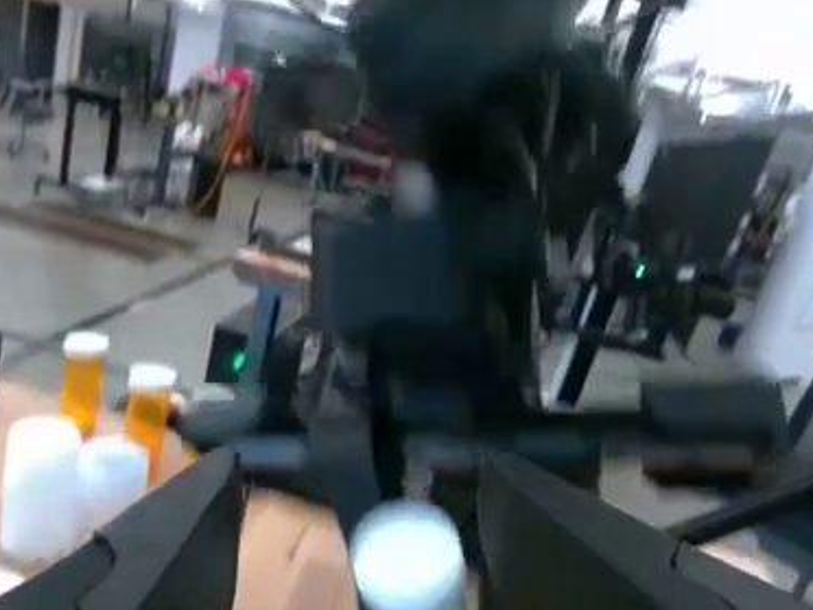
Input: Please find the distance between the capped bottle seen at <407, 600> and the gripper's fingertips.
Output: around 7.8 centimeters
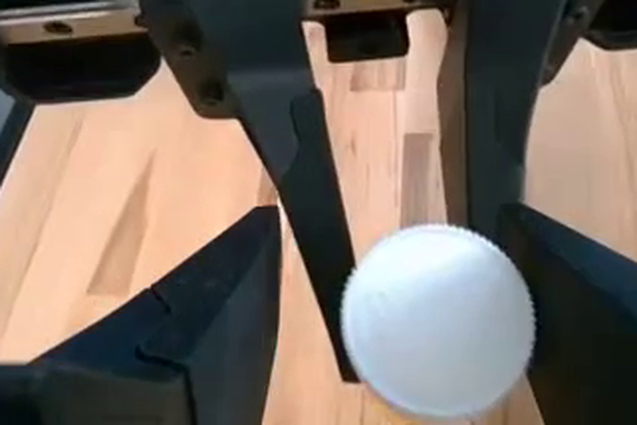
Input: Please find the distance between the cap and the gripper's fingertips.
Output: around 2.4 centimeters
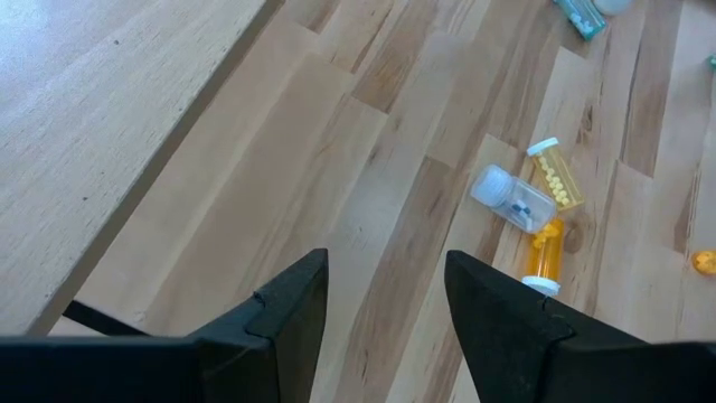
Input: Please find the distance between the pale yellow bottle seen at <555, 177> and the gripper's fingertips.
Output: around 27.9 centimeters
